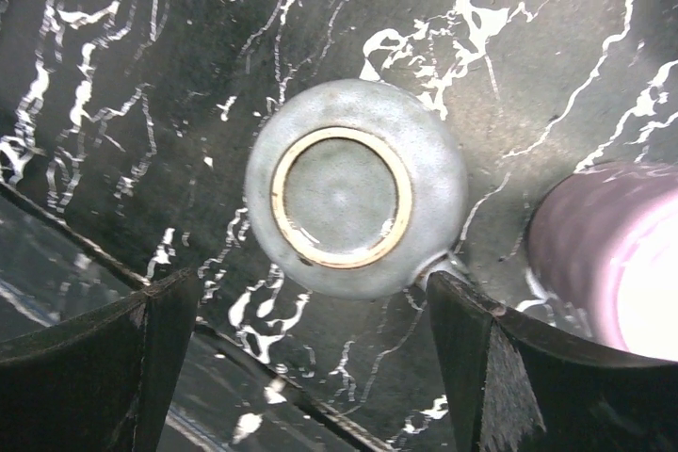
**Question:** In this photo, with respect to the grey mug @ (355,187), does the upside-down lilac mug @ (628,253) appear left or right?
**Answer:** Right.

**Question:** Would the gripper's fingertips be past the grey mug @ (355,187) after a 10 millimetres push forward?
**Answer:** Nope.

